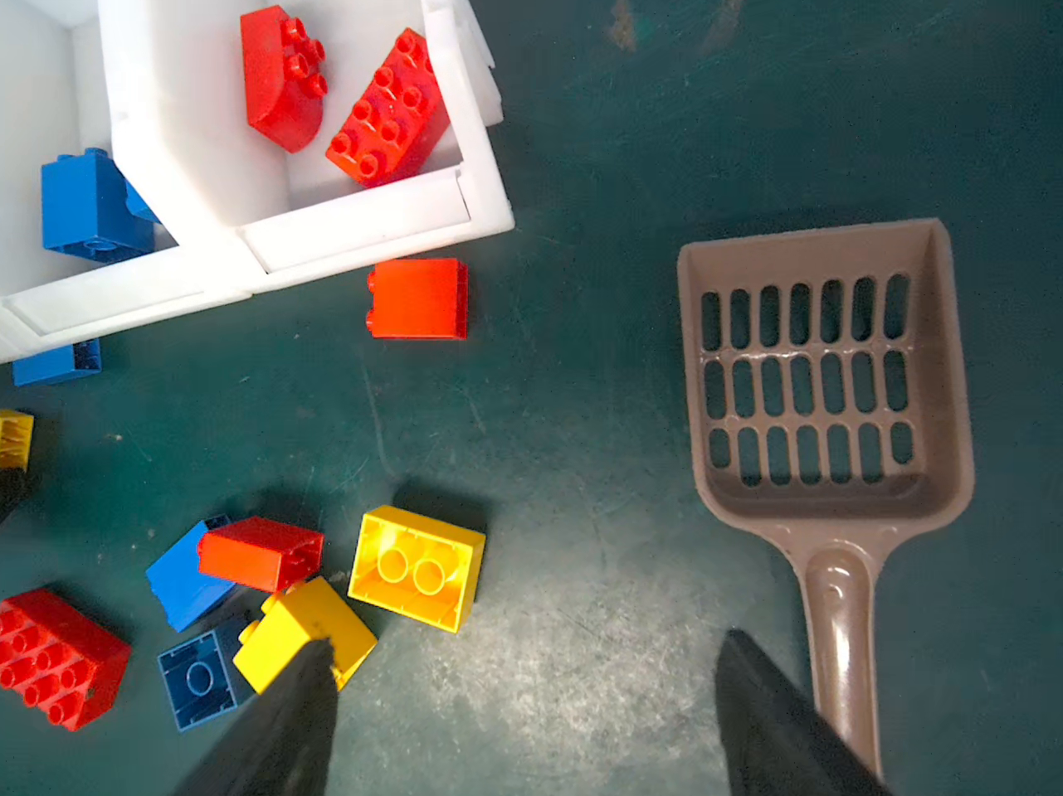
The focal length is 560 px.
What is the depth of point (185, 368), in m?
0.282
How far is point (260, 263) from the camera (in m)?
0.232
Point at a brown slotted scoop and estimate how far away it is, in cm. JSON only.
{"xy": [827, 395], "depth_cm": 21.6}
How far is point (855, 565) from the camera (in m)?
0.189
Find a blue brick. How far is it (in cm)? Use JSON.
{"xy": [191, 592], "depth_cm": 25.4}
